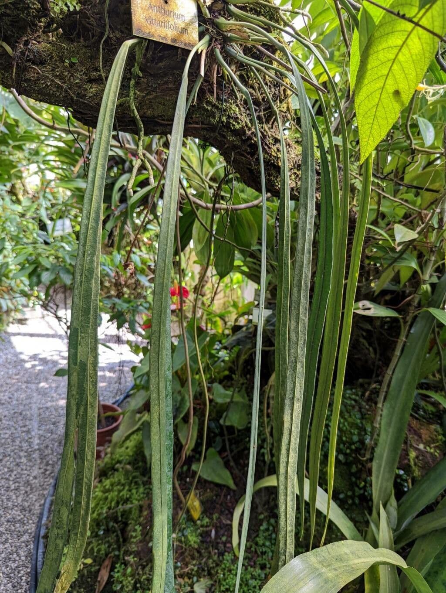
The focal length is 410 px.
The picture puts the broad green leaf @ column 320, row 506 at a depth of 710 mm.
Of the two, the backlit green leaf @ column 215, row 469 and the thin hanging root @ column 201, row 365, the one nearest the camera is the thin hanging root.
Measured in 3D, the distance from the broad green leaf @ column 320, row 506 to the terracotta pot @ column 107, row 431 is 828 mm.
